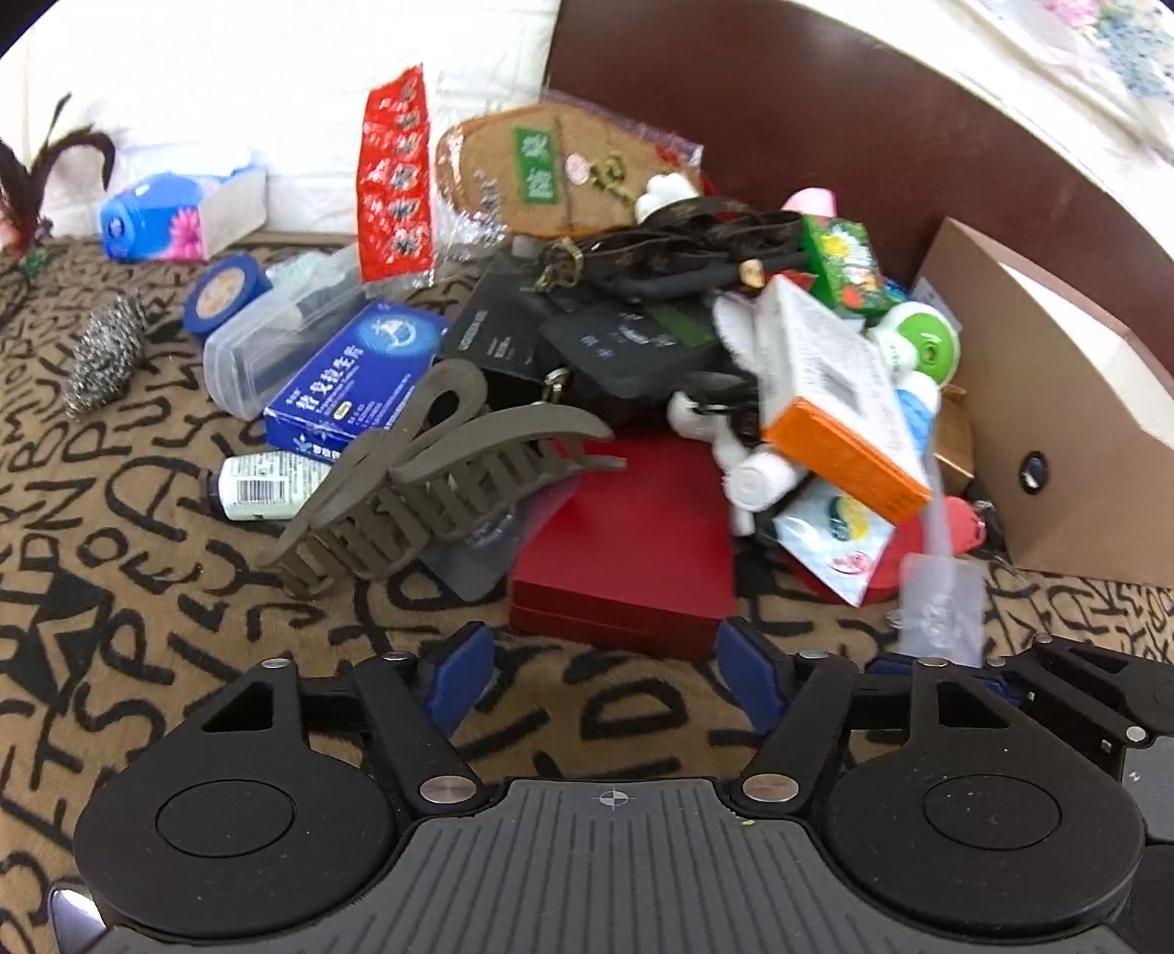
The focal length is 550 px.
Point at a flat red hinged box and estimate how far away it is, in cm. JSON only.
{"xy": [624, 542], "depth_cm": 17.8}
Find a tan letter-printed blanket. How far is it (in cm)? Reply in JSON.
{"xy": [147, 557], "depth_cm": 15.7}
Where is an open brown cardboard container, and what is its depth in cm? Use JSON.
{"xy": [1056, 432], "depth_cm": 23.4}
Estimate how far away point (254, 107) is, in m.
0.306
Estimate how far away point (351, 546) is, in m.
0.161
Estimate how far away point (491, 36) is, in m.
0.294
